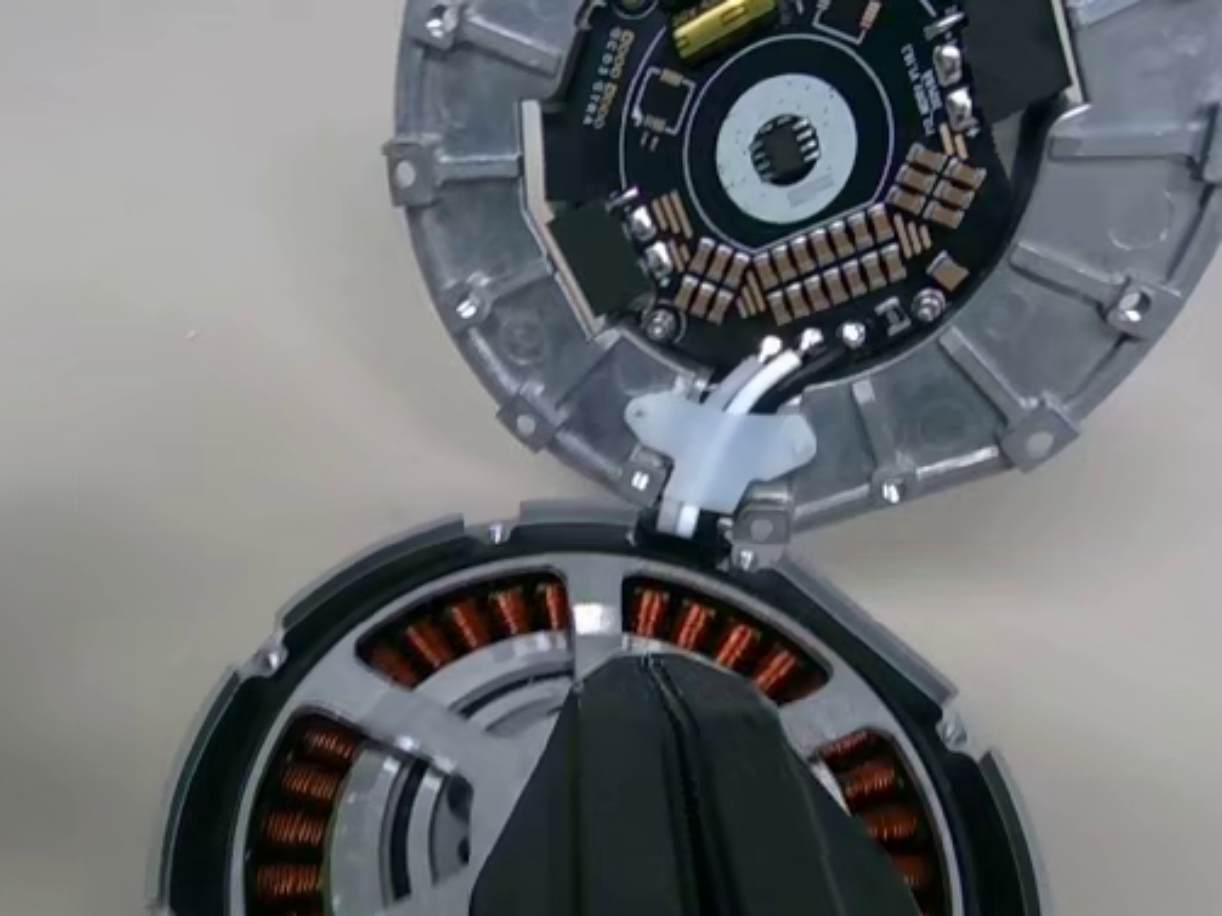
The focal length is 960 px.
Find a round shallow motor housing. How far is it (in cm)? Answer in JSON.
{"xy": [358, 764], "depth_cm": 10.7}
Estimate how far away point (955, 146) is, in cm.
10.3
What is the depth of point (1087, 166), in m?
0.099
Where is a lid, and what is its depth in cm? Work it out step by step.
Position in the image: (790, 266)
Edges: (426, 278), (1198, 278)
Span in the image = 1198 - 426 = 772 px
Real span ~ 8.7 cm
Distance = focal length * real span / span in the image = 960 * 8.7 / 772 = 10.8 cm
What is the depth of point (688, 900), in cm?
6.3
